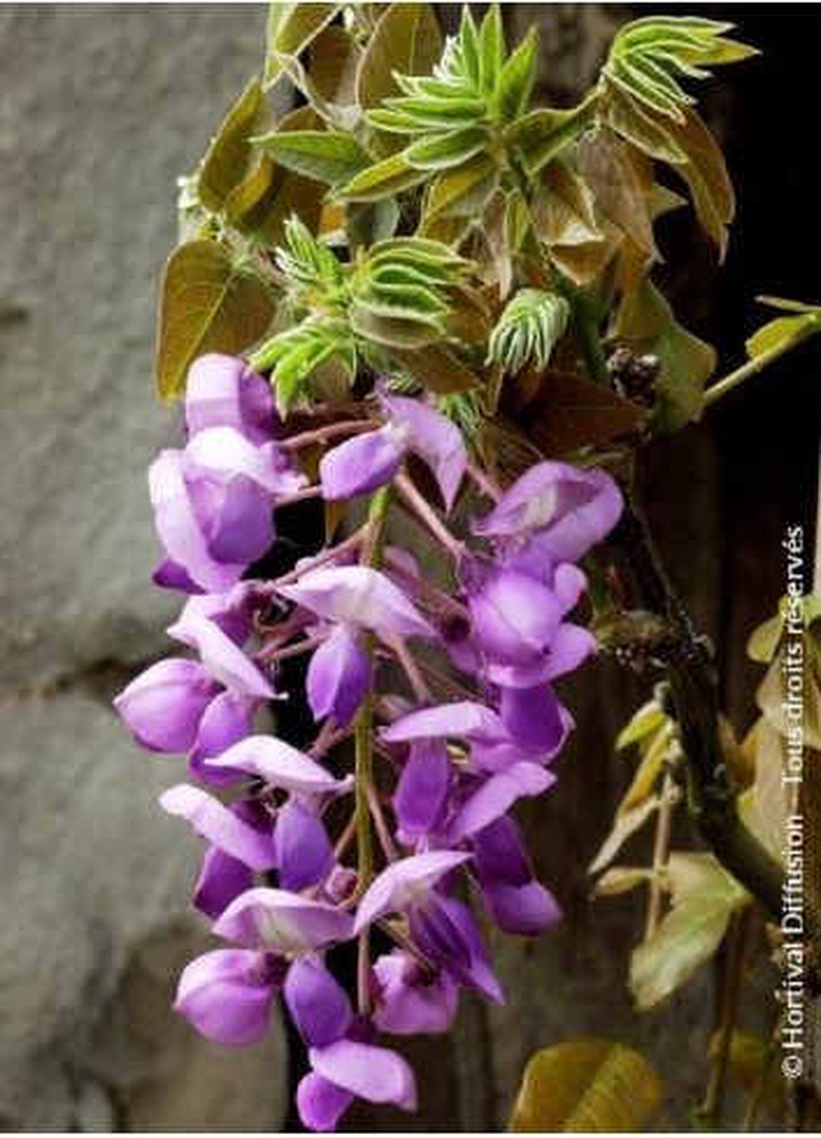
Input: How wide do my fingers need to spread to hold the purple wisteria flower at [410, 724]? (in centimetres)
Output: 8.8 cm
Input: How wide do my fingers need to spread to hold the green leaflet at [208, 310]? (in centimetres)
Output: 2.3 cm
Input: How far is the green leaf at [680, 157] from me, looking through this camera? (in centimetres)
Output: 52.8 cm
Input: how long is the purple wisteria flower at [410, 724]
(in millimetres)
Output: 147 mm
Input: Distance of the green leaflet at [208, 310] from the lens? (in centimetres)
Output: 54.8 cm
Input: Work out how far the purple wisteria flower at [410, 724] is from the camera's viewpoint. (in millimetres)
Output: 497 mm
